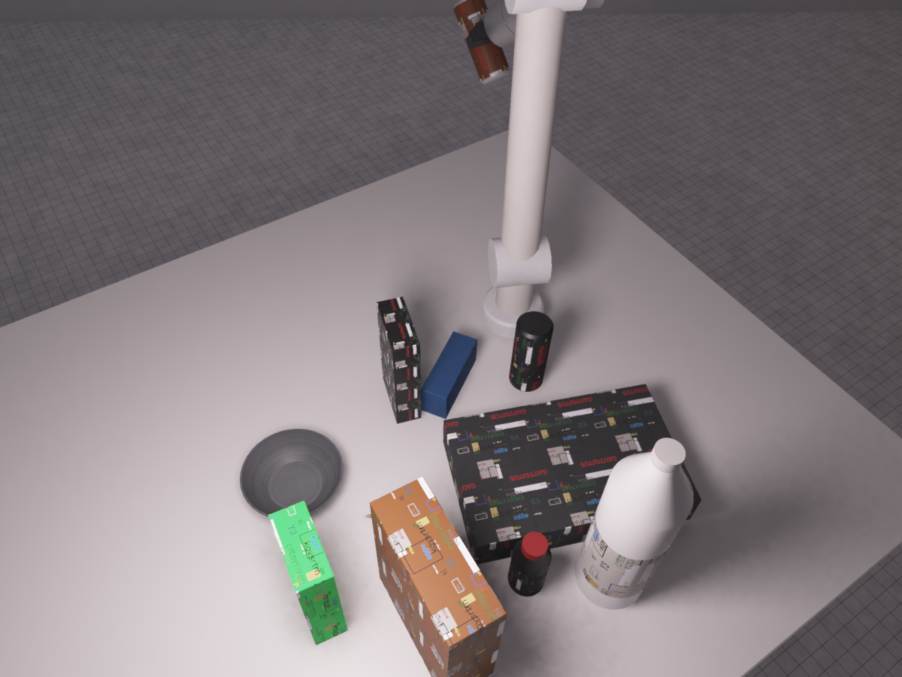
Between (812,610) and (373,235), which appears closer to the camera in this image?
(812,610)

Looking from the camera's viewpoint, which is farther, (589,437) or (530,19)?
(589,437)

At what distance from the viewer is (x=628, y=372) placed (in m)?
1.161

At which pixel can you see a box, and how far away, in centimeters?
(309, 572), 77.0 centimeters

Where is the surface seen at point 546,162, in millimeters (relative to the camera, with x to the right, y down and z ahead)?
(127, -234, 987)

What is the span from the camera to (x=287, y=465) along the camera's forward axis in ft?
3.411

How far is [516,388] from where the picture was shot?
3.710ft

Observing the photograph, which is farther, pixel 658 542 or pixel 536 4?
pixel 536 4

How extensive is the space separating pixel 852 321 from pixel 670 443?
6.315ft

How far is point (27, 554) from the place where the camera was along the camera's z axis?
0.954 metres

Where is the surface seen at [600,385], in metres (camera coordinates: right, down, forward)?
(0.231, 0.073, 1.145)

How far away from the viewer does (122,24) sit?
3364mm

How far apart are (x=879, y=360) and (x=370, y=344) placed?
1762 millimetres

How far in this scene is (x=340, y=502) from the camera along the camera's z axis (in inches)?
39.79

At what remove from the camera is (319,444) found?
103.7 cm

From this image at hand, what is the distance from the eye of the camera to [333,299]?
49.03 inches

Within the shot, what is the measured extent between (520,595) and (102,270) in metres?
1.972

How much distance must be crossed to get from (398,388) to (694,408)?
0.454m
